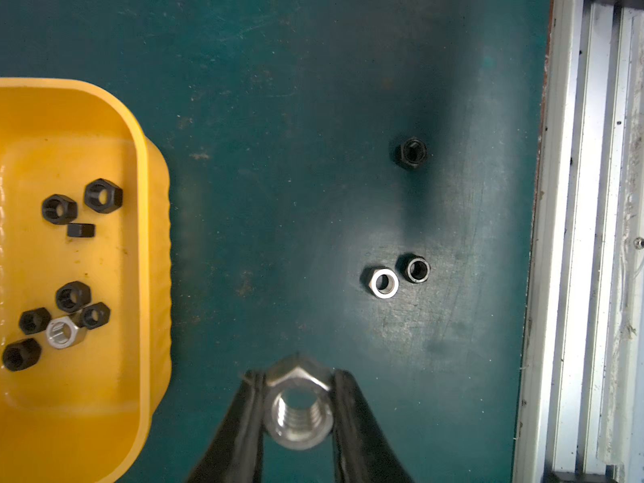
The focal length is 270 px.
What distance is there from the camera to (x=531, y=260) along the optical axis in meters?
0.266

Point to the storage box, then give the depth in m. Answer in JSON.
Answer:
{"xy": [145, 176], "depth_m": 0.160}

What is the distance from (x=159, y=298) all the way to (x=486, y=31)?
13.77 inches

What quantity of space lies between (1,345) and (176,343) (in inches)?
5.48

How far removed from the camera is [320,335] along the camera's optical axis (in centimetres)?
24.1

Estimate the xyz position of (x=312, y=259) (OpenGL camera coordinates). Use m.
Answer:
(-0.010, -0.015, -0.239)

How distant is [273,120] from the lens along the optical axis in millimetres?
231

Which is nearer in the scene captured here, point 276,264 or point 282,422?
point 282,422

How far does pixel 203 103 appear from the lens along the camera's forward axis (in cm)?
22.3

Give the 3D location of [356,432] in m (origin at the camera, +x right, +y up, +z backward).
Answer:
(0.008, -0.044, -0.070)

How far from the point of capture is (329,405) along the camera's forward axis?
94 millimetres

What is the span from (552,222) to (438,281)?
0.388 ft

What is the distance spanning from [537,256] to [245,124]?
28.7cm

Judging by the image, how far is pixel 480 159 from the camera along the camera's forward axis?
0.257 meters

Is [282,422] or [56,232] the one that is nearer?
[282,422]

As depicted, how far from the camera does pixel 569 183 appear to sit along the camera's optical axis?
0.270 meters

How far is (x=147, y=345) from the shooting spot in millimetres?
162

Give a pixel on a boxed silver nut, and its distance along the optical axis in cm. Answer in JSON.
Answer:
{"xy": [61, 332], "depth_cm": 20.8}
